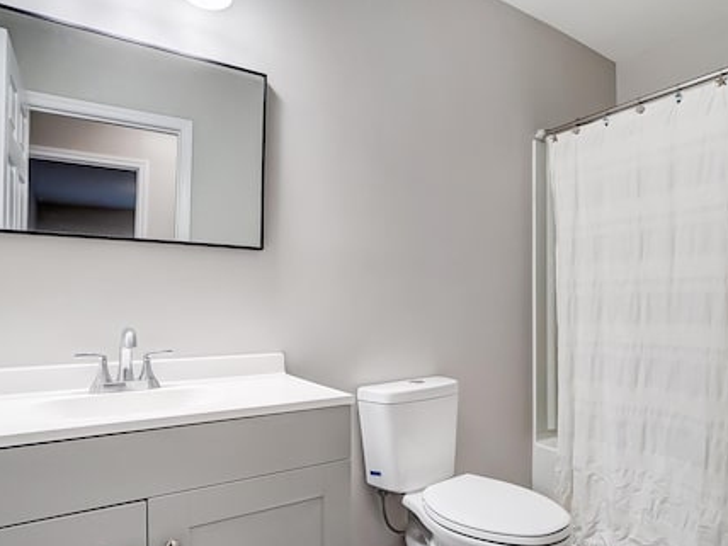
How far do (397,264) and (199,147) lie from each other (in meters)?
0.80

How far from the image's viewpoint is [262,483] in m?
1.12

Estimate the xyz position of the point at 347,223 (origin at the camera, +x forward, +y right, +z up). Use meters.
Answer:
(1.81, -0.05, 0.17)

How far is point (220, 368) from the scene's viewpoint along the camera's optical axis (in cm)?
152

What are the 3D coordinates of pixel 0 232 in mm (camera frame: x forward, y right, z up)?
(1307, -904, 97)

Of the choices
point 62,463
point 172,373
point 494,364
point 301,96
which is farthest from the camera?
point 494,364

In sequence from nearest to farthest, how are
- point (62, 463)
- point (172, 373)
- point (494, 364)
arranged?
1. point (62, 463)
2. point (172, 373)
3. point (494, 364)

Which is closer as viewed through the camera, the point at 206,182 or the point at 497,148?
the point at 206,182

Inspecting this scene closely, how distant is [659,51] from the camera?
2509mm

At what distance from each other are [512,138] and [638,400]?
126 cm

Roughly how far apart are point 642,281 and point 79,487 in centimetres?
191

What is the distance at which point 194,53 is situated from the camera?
1.58m

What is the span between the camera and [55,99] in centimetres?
139

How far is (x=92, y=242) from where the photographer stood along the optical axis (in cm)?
141

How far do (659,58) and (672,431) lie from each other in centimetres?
191

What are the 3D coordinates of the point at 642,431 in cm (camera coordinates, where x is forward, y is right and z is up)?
(181, 109, -62)

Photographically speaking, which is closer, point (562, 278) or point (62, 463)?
point (62, 463)

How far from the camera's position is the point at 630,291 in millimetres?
1897

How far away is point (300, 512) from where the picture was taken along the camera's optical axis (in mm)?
1170

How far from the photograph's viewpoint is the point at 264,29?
1.69 m

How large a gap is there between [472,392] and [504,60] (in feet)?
4.95

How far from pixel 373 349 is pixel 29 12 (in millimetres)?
1382

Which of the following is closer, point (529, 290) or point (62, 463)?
point (62, 463)
